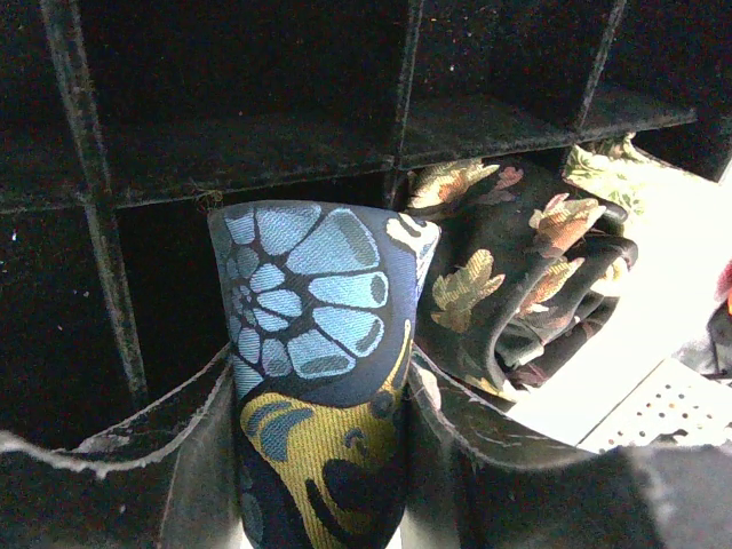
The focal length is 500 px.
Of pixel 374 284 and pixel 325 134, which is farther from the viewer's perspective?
pixel 325 134

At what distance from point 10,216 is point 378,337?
0.127 metres

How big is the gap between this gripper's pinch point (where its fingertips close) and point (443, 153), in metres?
0.071

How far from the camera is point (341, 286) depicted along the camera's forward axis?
108 mm

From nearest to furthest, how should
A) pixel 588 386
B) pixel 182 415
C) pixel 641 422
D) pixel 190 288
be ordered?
pixel 182 415 → pixel 190 288 → pixel 588 386 → pixel 641 422

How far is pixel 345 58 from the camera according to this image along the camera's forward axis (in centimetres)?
15.9

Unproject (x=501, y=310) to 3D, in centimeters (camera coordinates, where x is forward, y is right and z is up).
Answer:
(14.5, 3.8, -1.0)

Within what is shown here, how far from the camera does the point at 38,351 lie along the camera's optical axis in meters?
0.173

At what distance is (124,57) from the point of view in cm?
14.3

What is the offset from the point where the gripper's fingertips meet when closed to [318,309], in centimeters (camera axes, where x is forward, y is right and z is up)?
(-4.0, 0.3, 1.1)

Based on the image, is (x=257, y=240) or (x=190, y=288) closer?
(x=257, y=240)

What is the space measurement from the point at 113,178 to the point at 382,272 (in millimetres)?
71

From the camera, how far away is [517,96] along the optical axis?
208 mm

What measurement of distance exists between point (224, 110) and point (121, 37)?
38 millimetres

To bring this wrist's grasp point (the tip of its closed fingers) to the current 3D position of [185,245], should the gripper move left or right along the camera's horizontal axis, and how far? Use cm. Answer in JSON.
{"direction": "left", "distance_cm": 5.4}

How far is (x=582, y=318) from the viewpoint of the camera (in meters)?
0.192

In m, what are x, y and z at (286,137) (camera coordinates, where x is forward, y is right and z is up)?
(0.155, -0.025, 0.043)

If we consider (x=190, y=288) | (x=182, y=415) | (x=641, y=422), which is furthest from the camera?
(x=641, y=422)

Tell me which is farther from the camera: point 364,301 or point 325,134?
point 325,134

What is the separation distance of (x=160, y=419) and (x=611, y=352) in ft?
1.646

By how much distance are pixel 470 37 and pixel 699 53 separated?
0.334 ft

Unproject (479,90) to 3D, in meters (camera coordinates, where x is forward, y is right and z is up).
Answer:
(0.219, 0.049, 0.080)

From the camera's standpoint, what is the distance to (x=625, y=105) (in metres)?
0.222

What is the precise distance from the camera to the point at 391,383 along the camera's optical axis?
0.114 meters

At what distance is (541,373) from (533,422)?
0.363 meters

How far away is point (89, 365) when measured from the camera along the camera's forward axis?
0.174 meters

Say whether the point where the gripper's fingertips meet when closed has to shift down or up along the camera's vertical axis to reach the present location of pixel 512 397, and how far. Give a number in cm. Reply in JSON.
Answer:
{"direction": "down", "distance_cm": 2.0}
